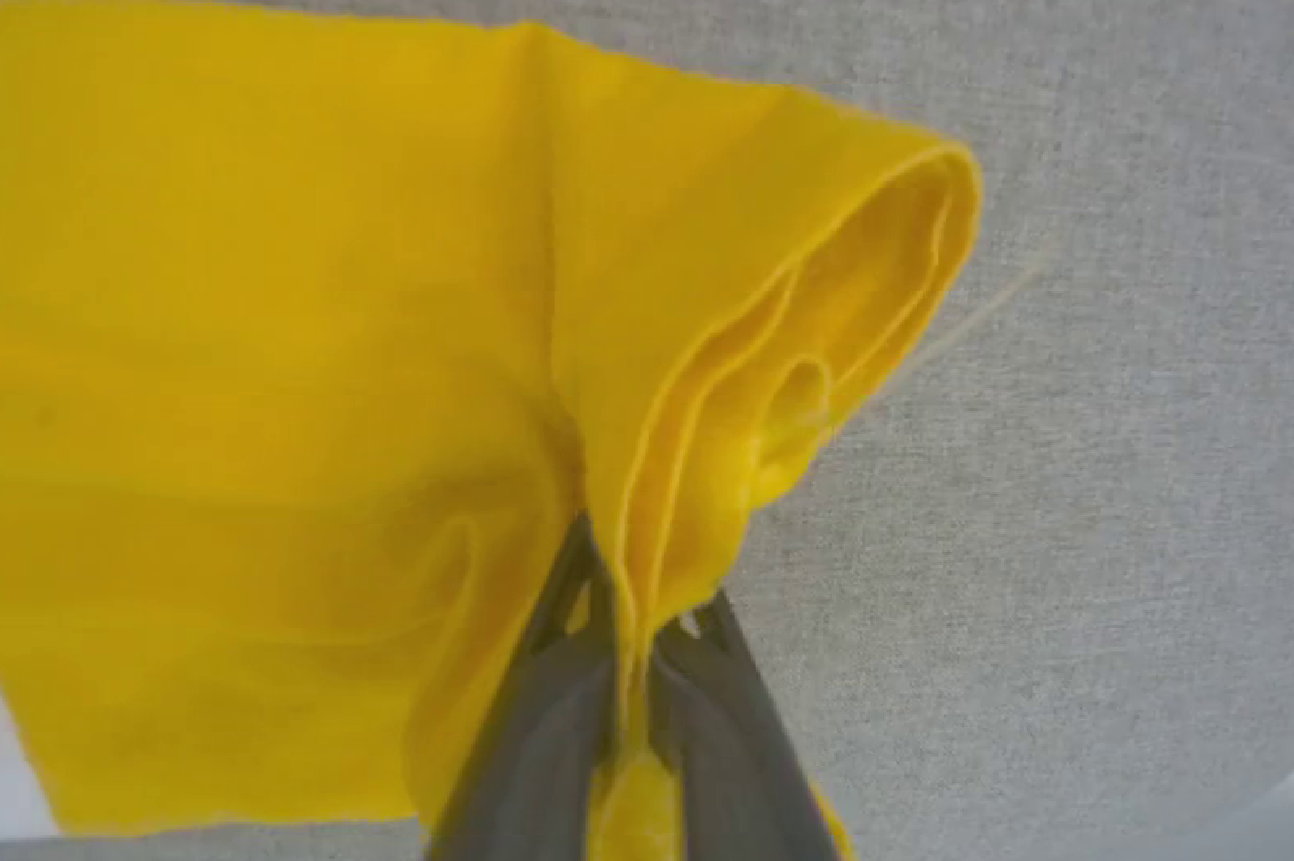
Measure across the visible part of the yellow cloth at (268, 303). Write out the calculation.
Physical span ≈ 12.6 cm
Endpoints: (202, 823), (305, 17)
Apparent span = sqrt((305 - 202)^2 + (823 - 17)^2) = 813 px
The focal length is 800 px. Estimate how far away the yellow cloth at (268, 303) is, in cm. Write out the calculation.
Depth = focal length * physical span / apparent span = 800 * 12.6 / 813 = 12.4 cm
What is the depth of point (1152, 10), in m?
0.144
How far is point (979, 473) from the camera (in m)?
0.169
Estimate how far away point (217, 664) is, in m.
0.126
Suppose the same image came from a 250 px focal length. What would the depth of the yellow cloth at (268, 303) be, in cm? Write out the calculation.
Depth = focal length * physical span / apparent span = 250 * 12.6 / 813 = 3.9 cm
